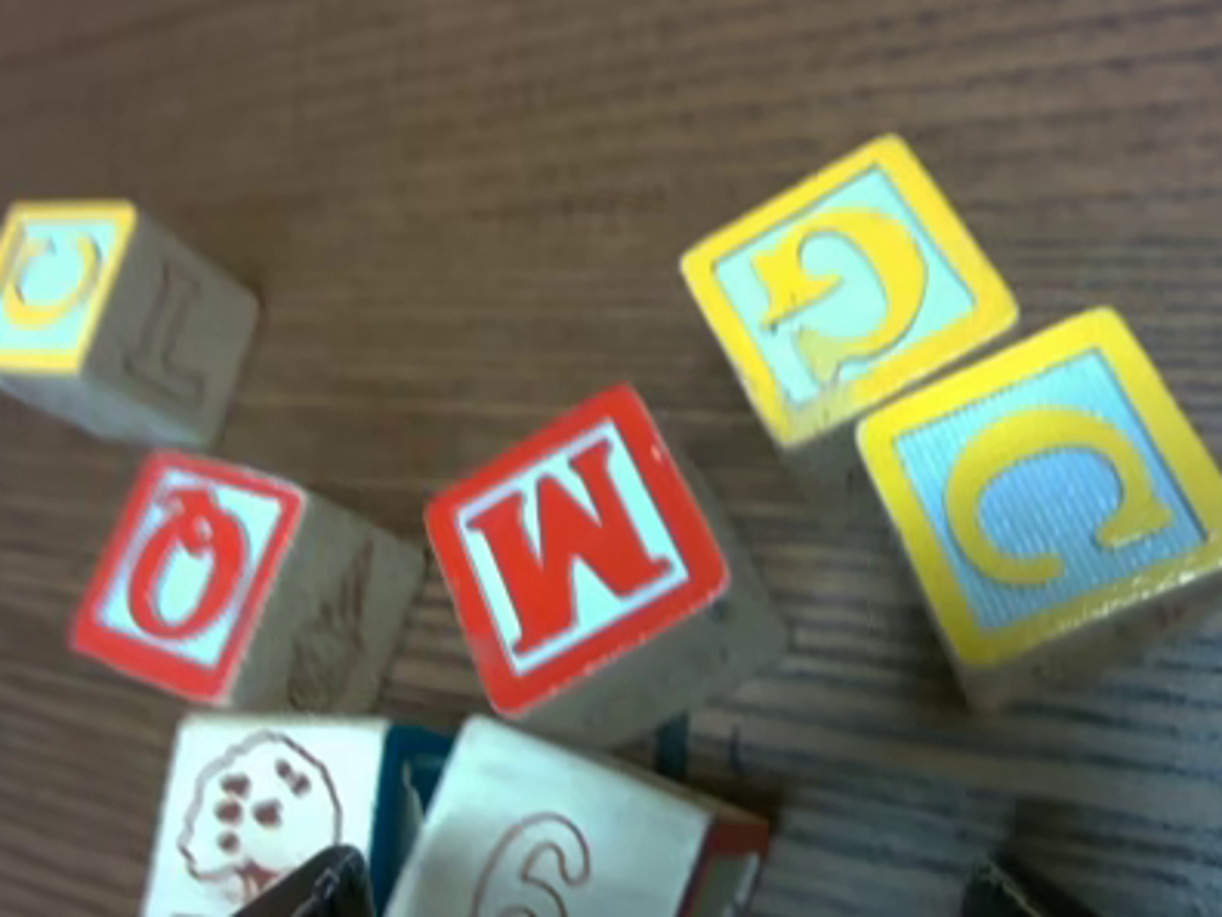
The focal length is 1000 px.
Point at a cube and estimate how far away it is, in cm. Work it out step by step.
Position in the image: (1072, 520)
Endpoints: (915, 572), (1197, 440)
Span in the image = √((1197 - 915)² + (572 - 440)²) = 311 px
Actual span ≈ 3.0 cm
Distance from the camera = focal length · actual span / span in the image = 1000 · 3.0 / 311 = 9.6 cm
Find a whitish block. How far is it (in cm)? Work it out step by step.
Position in the image: (254, 588)
Endpoints: (108, 541), (394, 651)
Span in the image = √((394 - 108)² + (651 - 541)²) = 306 px
Actual span ≈ 4.2 cm
Distance from the camera = focal length · actual span / span in the image = 1000 · 4.2 / 306 = 13.7 cm
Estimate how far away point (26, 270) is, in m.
0.163
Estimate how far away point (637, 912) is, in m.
0.100
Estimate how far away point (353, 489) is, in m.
0.166
